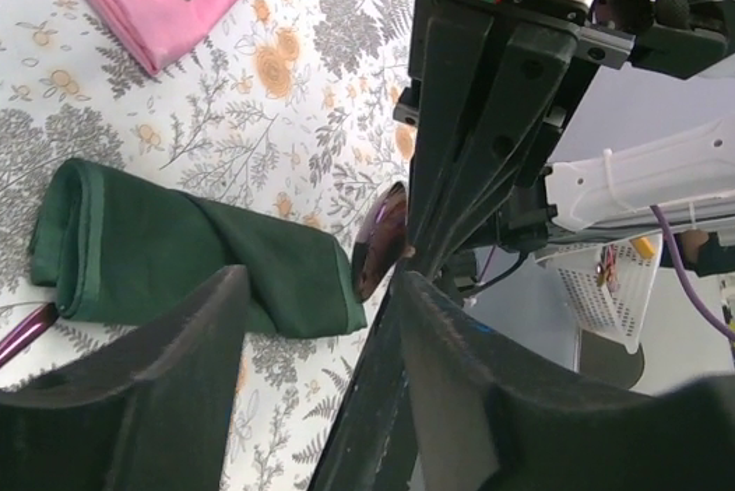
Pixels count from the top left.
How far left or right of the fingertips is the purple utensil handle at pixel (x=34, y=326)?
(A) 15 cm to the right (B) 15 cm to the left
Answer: (B)
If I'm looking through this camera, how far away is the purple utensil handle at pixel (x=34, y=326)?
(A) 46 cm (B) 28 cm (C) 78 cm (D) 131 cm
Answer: (B)
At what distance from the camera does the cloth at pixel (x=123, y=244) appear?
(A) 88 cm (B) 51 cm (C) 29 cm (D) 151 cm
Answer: (C)
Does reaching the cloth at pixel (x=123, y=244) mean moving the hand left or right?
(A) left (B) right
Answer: (A)
